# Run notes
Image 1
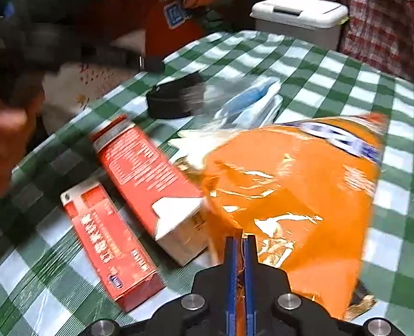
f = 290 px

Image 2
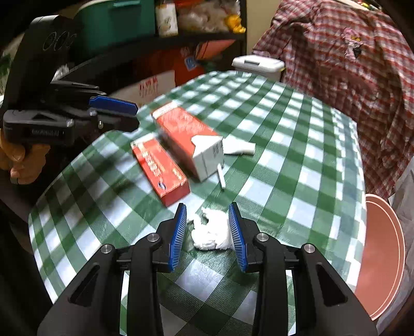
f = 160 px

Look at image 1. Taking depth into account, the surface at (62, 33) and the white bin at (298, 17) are 53.9cm apart.
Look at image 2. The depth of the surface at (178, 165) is 20.7cm.
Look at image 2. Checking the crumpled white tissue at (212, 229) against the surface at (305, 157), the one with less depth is the crumpled white tissue at (212, 229).
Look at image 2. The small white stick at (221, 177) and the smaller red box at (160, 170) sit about 6.7cm from each other.
